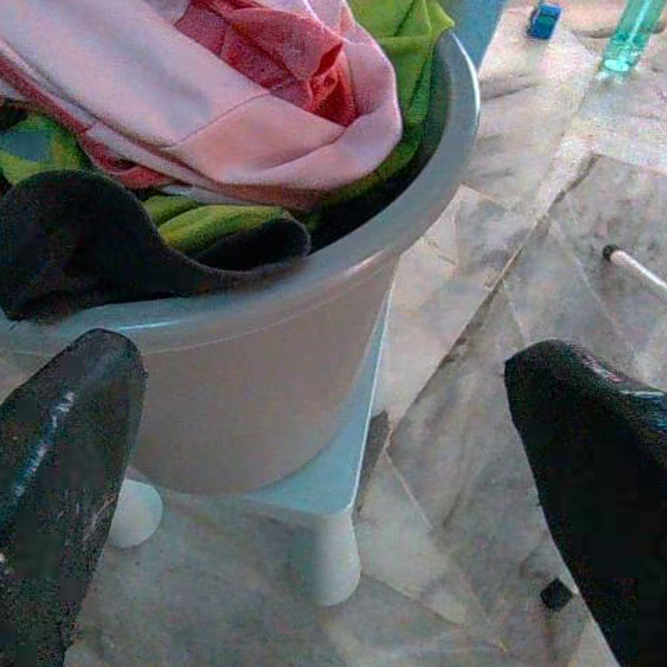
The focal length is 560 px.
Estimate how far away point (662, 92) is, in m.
1.141
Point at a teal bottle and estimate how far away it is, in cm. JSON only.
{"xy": [623, 40], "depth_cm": 114.2}
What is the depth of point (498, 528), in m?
0.690
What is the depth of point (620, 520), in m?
0.072
